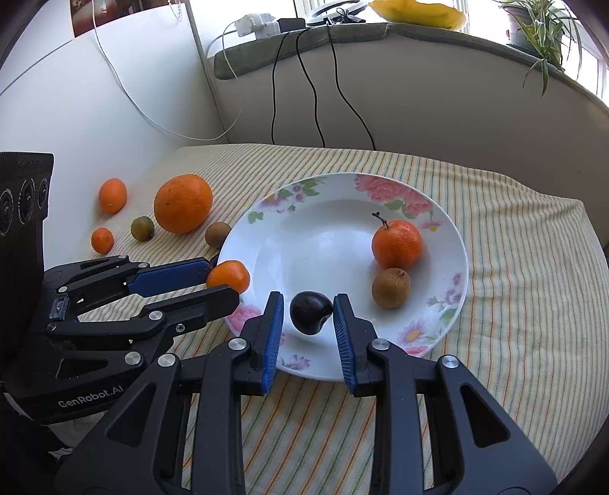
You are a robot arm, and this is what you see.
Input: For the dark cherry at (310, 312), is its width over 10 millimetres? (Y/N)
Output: Y
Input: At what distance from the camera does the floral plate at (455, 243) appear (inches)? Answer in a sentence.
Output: The floral plate at (455, 243) lies at roughly 5.5 inches from the camera.
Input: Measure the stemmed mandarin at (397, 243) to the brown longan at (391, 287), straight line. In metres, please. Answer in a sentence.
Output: A straight line from the stemmed mandarin at (397, 243) to the brown longan at (391, 287) would be 0.030 metres long.
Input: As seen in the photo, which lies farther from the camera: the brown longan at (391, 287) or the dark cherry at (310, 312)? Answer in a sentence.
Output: Of the brown longan at (391, 287) and the dark cherry at (310, 312), the camera is farther from the brown longan.
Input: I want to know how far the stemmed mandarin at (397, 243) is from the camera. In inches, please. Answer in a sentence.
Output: The depth of the stemmed mandarin at (397, 243) is 5.7 inches.
